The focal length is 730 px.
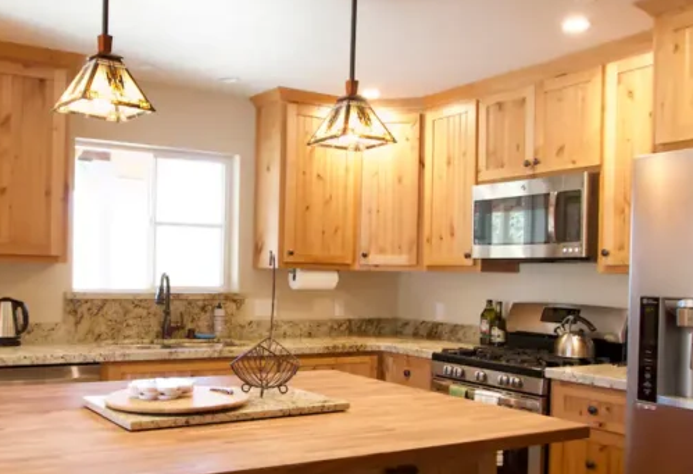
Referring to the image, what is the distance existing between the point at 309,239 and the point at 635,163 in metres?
2.21

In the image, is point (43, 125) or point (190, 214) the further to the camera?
point (190, 214)

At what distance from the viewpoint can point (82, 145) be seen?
4.18 m

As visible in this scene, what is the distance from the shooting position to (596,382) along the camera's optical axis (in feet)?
10.5

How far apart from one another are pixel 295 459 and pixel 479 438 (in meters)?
0.52

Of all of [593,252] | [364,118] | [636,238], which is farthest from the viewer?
[593,252]

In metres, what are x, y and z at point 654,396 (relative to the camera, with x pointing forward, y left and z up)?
(2.69, -1.11, -0.59)

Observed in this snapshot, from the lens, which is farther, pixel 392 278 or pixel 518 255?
pixel 392 278

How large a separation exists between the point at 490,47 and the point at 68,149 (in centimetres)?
225

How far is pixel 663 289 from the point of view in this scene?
8.88ft

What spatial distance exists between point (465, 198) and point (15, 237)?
2.53 m

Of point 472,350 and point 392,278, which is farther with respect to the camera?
point 392,278

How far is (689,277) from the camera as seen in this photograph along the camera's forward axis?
2.63m

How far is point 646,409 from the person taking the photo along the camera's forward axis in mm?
2709

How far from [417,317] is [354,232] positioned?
2.82 feet

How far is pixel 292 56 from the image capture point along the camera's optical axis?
3870 millimetres

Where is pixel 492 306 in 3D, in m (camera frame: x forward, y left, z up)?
(4.57, -0.90, -0.44)

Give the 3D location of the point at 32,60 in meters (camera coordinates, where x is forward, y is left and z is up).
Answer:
(3.74, 1.63, 0.91)

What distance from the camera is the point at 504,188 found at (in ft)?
13.5

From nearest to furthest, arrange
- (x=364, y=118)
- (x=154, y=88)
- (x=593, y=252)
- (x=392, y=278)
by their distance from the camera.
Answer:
(x=364, y=118) < (x=593, y=252) < (x=154, y=88) < (x=392, y=278)

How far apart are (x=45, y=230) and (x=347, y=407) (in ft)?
7.56

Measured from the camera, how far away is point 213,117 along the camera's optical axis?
4.65 metres

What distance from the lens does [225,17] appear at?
3.30 meters
